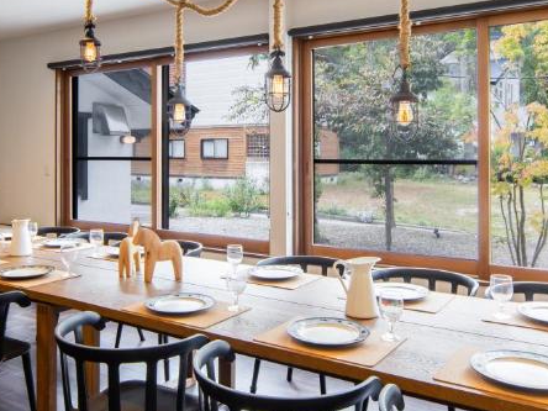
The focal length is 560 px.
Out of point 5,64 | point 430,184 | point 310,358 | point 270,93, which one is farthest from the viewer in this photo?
point 5,64

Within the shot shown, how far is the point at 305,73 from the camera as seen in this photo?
4.13 m

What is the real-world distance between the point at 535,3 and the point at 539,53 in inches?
12.4

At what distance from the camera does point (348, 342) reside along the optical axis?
1879 mm

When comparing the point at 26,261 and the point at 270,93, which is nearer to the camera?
the point at 270,93

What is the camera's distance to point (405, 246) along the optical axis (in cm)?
392

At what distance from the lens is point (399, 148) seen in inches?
152

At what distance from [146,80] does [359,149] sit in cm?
224

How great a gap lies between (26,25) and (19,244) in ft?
9.74

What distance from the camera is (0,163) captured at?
6067mm

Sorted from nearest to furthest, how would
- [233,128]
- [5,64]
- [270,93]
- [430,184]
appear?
1. [270,93]
2. [430,184]
3. [233,128]
4. [5,64]

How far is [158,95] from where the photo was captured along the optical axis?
5029 millimetres

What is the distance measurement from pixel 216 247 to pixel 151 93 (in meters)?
1.57

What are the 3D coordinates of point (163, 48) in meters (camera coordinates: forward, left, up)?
(4.72, 0.96, 1.37)

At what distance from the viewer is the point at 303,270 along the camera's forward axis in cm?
307

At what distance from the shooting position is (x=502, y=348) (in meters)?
1.88

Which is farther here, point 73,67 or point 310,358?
point 73,67

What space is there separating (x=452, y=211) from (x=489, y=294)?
1.56m

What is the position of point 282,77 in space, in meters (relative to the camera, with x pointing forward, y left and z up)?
(2.33, -0.03, 0.55)

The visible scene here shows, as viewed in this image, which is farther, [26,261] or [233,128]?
[233,128]

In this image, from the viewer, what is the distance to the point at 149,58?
4973mm

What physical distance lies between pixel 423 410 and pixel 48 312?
6.53 feet

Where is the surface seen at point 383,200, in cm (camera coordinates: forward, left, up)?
(397, -76, 5)
